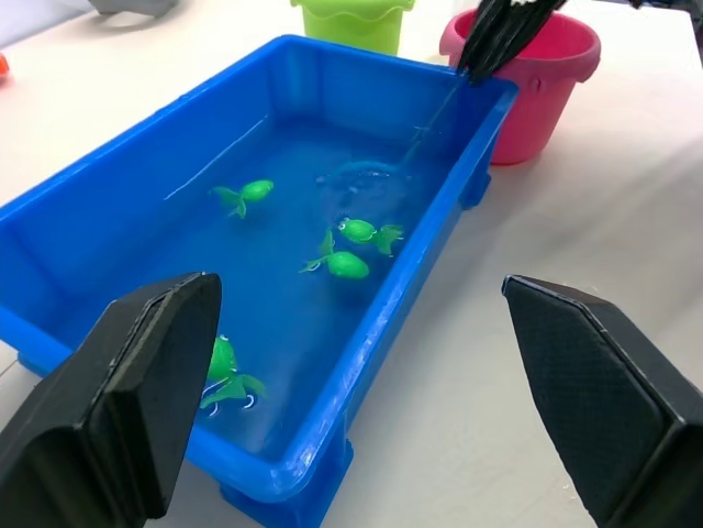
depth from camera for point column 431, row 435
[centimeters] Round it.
21 cm
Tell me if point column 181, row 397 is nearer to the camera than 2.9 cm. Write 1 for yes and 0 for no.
0
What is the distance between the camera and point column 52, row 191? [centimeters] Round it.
21 cm
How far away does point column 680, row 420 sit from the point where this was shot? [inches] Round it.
2 in
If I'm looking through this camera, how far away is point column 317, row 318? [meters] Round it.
0.24 m
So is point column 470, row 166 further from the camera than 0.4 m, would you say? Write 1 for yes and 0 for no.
0
